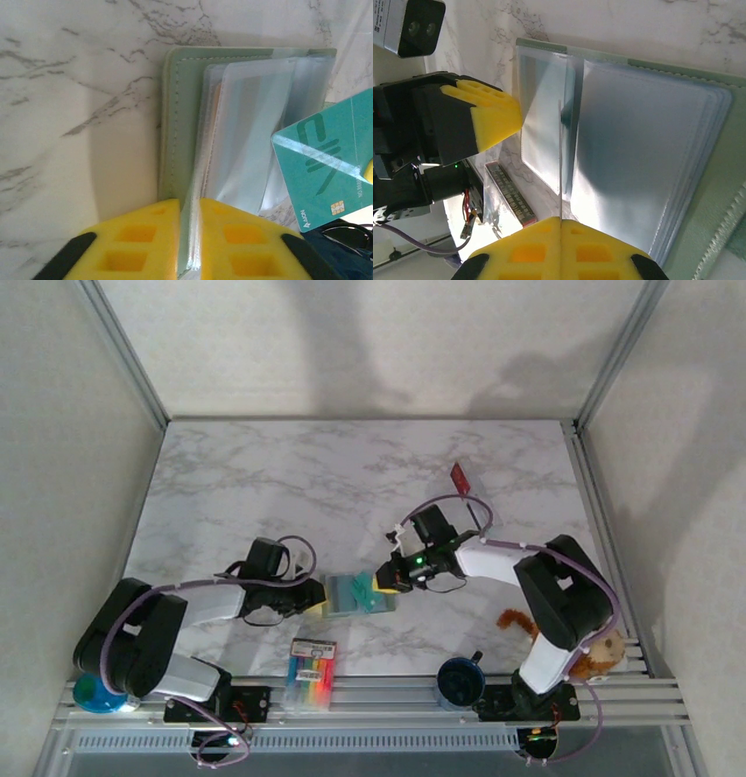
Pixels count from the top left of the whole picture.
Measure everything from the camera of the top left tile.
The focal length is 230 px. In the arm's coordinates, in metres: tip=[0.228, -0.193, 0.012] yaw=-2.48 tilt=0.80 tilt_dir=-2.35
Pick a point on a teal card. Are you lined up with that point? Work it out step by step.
Teal card: at (327, 158)
Spot straight below the gripper: (187, 210)
Offset right in the image: about 0.078 m
Offset up in the image: about 0.006 m
Image right, in the arm's axes = (cos(yaw), sin(yaw)) = (cos(-2.48), sin(-2.48)) = (-0.789, -0.614)
Image up, in the arm's axes = (-sin(yaw), cos(yaw)) = (0.614, -0.789)
Move = offset right * image right + offset up * image up = 0.078 * (-0.789, -0.614) + 0.006 * (0.614, -0.789) = (-0.058, -0.053) m
Goal = tip + move = (0.228, -0.193) + (-0.058, -0.053) = (0.170, -0.246) m
Distance to move = sqrt((-0.058)^2 + (-0.053)^2) = 0.079 m
Lined up (within 0.02 m)? 0.079 >= 0.02, so no
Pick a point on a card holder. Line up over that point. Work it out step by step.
Card holder: at (181, 116)
Spot straight below the gripper: (187, 210)
Offset right in the image: about -0.003 m
Offset up in the image: about 0.042 m
Image right, in the arm's axes = (cos(yaw), sin(yaw)) = (cos(-2.48), sin(-2.48)) = (-0.789, -0.614)
Image up, in the arm's axes = (-sin(yaw), cos(yaw)) = (0.614, -0.789)
Move = offset right * image right + offset up * image up = -0.003 * (-0.789, -0.614) + 0.042 * (0.614, -0.789) = (0.028, -0.031) m
Goal = tip + move = (0.228, -0.193) + (0.028, -0.031) = (0.256, -0.224) m
Distance to move = sqrt(0.028^2 + (-0.031)^2) = 0.042 m
Lined up before moving (within 0.02 m)? 0.042 >= 0.02, so no
